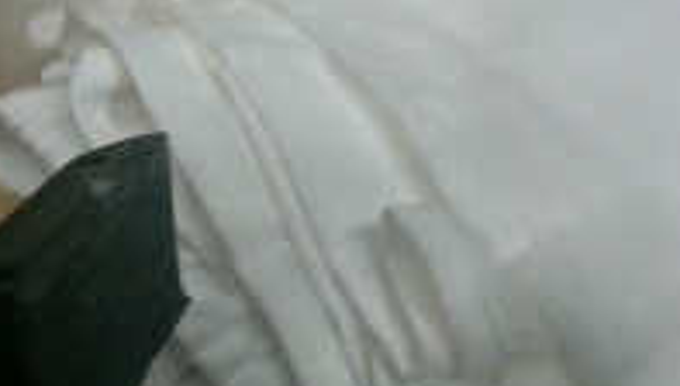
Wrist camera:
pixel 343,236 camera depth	11.6cm
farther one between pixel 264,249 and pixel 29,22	pixel 29,22
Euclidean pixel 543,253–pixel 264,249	5.1cm
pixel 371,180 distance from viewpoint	13.3cm
